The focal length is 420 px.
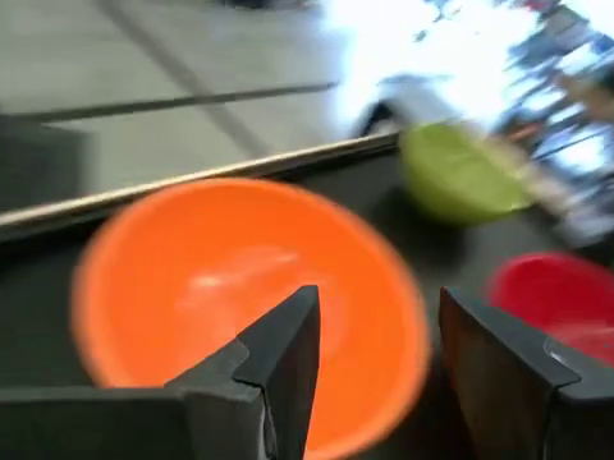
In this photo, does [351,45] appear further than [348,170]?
Yes

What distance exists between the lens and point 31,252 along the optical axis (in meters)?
0.362

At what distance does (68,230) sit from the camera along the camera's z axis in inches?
15.04

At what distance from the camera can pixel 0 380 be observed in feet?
0.945

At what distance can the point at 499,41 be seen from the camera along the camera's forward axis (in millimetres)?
3261

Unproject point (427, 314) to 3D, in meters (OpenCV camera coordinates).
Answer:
(0.135, 0.095, 0.450)

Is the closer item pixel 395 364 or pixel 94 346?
pixel 94 346

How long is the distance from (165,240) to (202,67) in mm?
2145

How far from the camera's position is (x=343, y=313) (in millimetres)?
367

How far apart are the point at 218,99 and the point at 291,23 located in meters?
1.391

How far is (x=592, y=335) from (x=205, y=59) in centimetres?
232.1

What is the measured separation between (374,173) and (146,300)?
0.422 metres

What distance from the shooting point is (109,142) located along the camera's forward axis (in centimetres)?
159.7

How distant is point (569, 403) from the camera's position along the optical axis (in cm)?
5.1

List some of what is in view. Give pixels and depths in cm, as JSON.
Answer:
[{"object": "orange bowl", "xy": [236, 281], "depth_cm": 36.6}]

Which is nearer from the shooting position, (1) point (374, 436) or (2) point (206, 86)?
(1) point (374, 436)

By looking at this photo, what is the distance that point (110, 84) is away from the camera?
185.3cm

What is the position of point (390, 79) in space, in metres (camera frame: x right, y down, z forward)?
(0.610, -1.086, 2.959)
